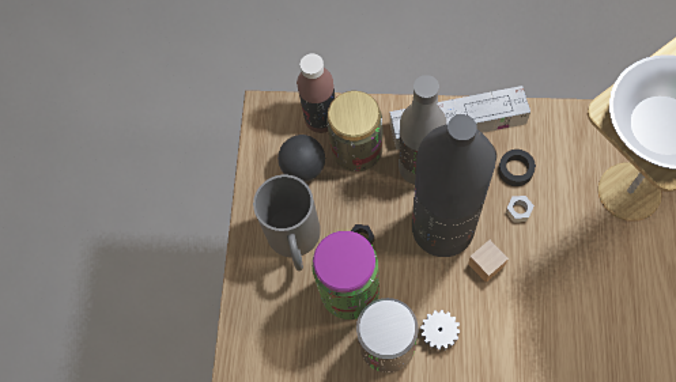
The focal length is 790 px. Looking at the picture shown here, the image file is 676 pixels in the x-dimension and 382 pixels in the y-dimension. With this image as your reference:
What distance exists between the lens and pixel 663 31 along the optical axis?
7.143 ft

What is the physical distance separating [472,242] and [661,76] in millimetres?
372

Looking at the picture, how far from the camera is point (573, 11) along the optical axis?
221.9 centimetres

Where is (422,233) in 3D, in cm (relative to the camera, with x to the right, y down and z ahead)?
(11.1, 5.5, 102.9)

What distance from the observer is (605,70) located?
7.032 ft

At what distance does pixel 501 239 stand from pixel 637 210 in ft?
0.633

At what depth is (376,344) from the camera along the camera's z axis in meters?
0.931

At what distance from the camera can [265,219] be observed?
1.084m

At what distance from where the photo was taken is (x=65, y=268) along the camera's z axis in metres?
2.026

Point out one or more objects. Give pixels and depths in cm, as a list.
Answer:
- nut (514, 214): 107.9 cm
- can (386, 335): 93.4 cm
- bottle (418, 124): 97.2 cm
- ball (301, 157): 107.9 cm

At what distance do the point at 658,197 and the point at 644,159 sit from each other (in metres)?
0.334

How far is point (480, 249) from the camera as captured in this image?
104.4 cm

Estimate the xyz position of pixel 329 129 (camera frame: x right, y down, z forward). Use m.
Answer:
(-0.010, -0.082, 1.056)

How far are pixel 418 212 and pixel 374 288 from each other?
0.110 m

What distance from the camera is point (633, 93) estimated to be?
2.620 ft
